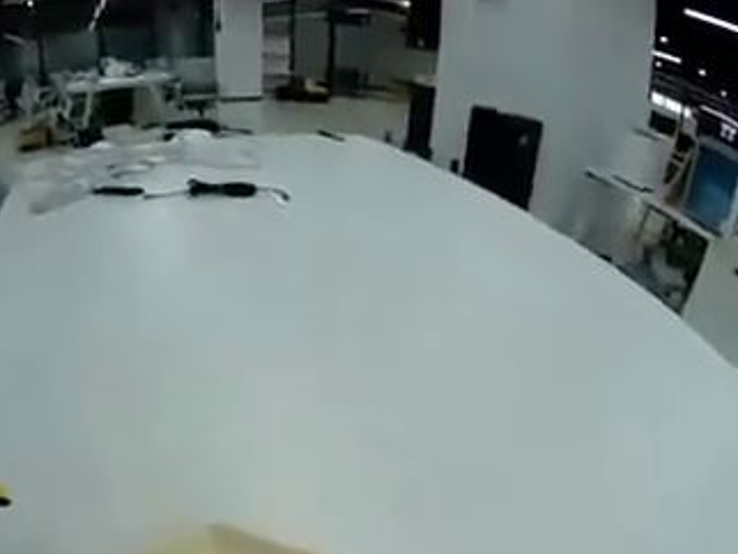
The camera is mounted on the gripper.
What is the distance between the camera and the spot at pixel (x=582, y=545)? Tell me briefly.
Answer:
Around 351 millimetres.
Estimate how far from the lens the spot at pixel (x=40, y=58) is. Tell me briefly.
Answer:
Roughly 4754 millimetres from the viewpoint.
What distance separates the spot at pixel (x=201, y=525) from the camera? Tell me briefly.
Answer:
That's 274 millimetres.
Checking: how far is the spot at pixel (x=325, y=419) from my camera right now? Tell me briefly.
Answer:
Around 435 millimetres.
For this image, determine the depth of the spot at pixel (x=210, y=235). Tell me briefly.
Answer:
Estimated at 772 millimetres.
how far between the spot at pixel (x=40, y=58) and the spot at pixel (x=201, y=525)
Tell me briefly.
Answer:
They're about 6663 millimetres apart.
